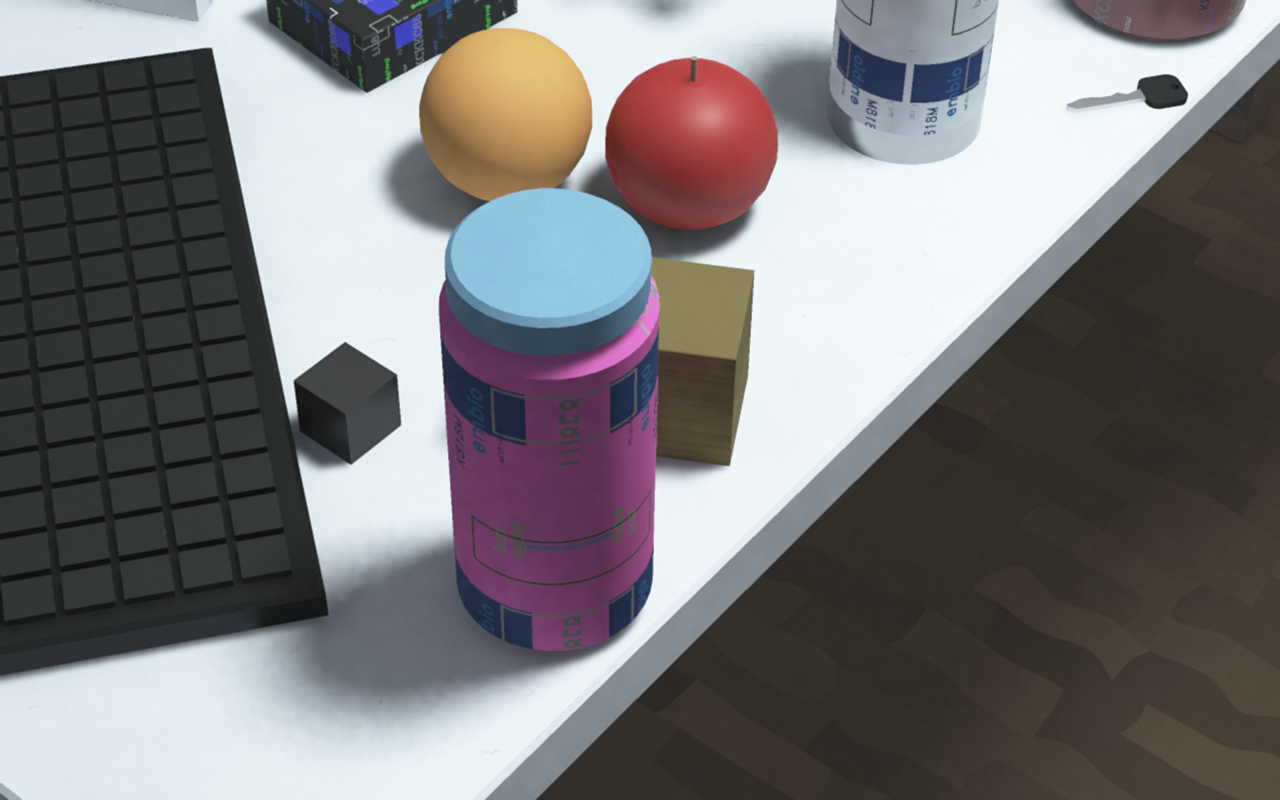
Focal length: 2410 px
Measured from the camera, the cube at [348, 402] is 0.828m away.
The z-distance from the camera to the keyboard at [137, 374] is 0.848m.
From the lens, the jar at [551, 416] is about 0.700m away.
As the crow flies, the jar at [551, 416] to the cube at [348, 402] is 0.148m.
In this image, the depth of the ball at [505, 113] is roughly 0.893m.
